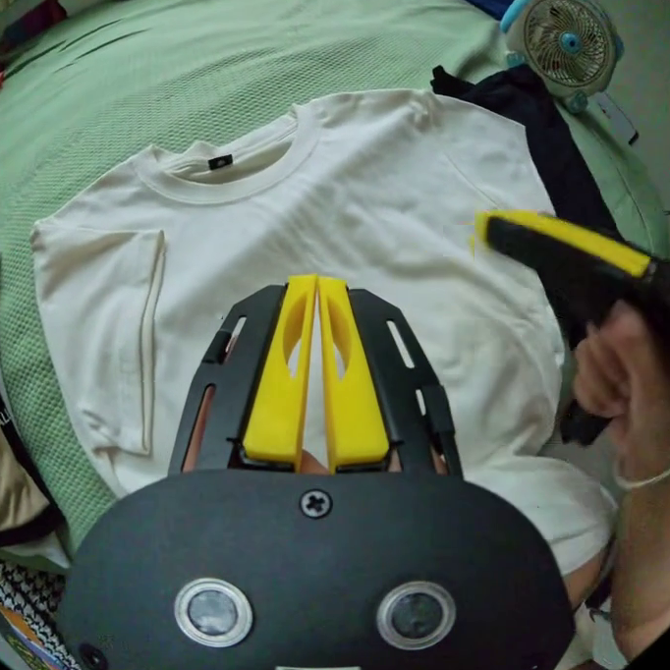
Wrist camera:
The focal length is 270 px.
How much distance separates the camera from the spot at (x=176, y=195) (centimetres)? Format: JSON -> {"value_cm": 21.4}
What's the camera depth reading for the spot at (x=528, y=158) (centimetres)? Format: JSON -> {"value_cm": 25.8}
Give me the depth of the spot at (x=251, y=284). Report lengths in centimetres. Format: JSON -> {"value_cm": 22.0}
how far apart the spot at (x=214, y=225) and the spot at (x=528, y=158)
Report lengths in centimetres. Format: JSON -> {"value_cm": 38.7}
